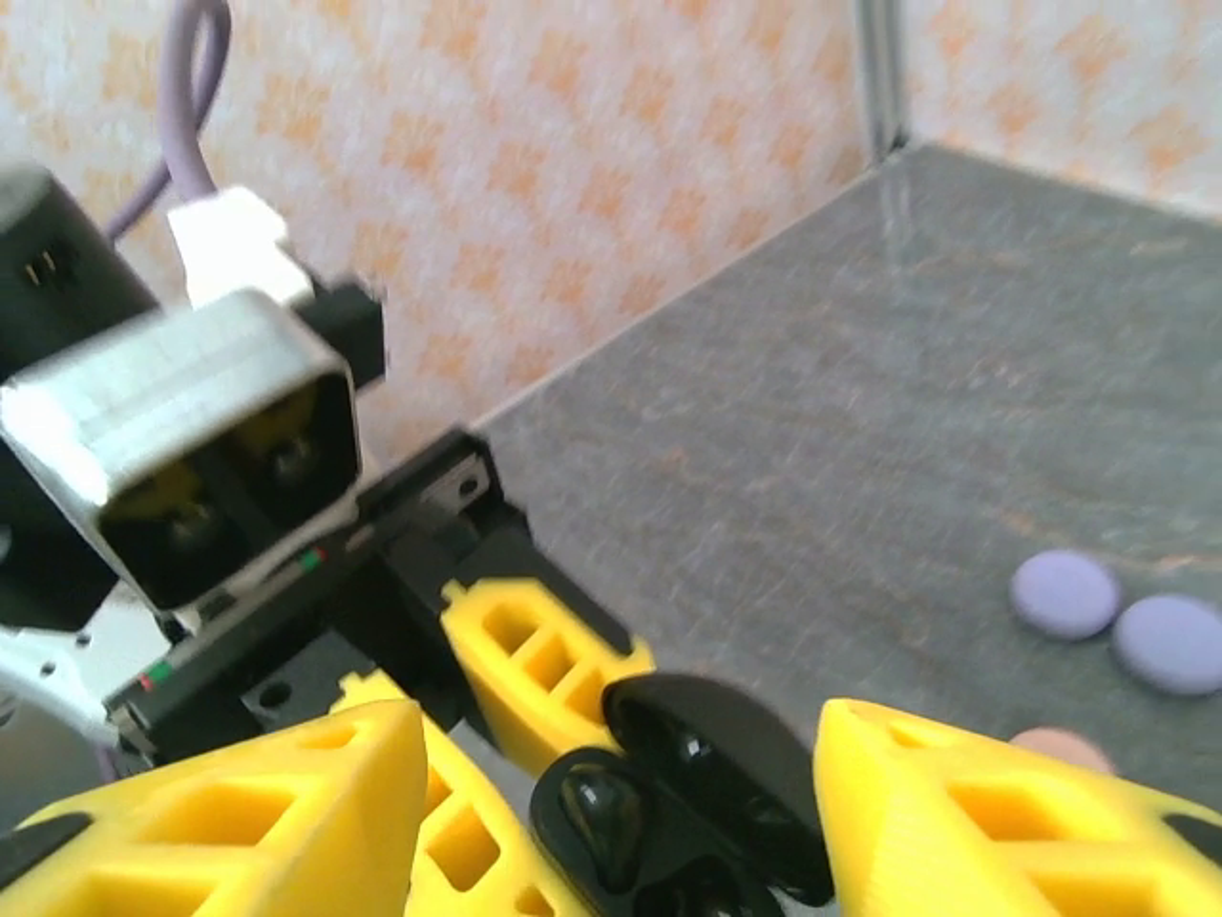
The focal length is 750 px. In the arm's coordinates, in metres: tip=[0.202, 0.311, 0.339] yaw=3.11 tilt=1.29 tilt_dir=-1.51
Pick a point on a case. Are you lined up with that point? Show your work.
Case: at (715, 810)
Going straight down, the gripper lands at: (702, 844)
Error right in the image ≈ 0.003 m
Error up in the image ≈ 0.004 m
Image right, in the arm's axes = (cos(yaw), sin(yaw)) = (cos(3.11), sin(3.11)) = (-1.000, 0.032)
Image up, in the arm's axes = (-sin(yaw), cos(yaw)) = (-0.032, -1.000)
Move = error right × image right + error up × image up = 0.003 × (-1.000, 0.032) + 0.004 × (-0.032, -1.000) = (-0.003, -0.004) m
Goal = tip + move = (0.202, 0.311) + (-0.003, -0.004) = (0.199, 0.307) m
Length of the move = √((-0.003)² + (-0.004)²) = 0.005 m
Lined up (within 0.02 m)? 0.005 < 0.02, so yes
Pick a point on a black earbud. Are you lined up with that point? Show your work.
Black earbud: at (604, 807)
Going straight down, the gripper lands at: (702, 844)
Error right in the image ≈ -0.014 m
Error up in the image ≈ 0.005 m
Image right, in the arm's axes = (cos(yaw), sin(yaw)) = (cos(3.11), sin(3.11)) = (-1.000, 0.032)
Image up, in the arm's axes = (-sin(yaw), cos(yaw)) = (-0.032, -1.000)
Move = error right × image right + error up × image up = -0.014 × (-1.000, 0.032) + 0.005 × (-0.032, -1.000) = (0.014, -0.005) m
Goal = tip + move = (0.202, 0.311) + (0.014, -0.005) = (0.216, 0.306) m
Length of the move = √(0.014² + (-0.005)²) = 0.015 m
Lined up (within 0.02 m)? 0.015 < 0.02, so yes
